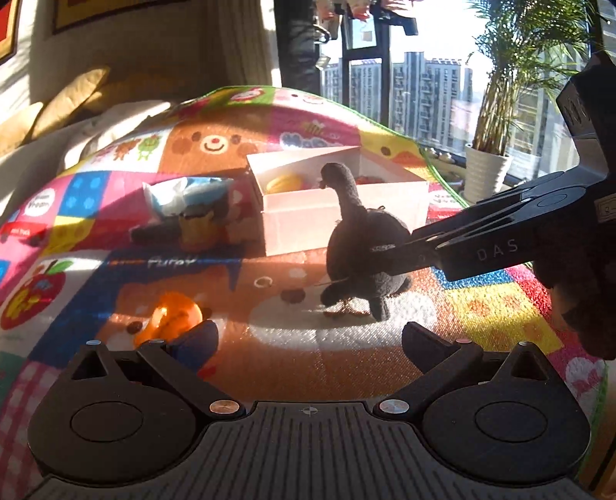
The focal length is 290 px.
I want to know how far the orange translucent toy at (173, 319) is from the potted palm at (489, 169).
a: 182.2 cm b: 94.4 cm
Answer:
a
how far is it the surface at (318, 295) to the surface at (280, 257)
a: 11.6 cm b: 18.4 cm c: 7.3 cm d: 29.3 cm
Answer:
c
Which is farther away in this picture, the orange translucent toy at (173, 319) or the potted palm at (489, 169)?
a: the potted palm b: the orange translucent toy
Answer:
a
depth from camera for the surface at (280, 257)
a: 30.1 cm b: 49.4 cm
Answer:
a
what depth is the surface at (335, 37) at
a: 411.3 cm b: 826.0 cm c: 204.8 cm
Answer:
c
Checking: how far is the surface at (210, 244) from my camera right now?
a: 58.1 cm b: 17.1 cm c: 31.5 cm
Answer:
c
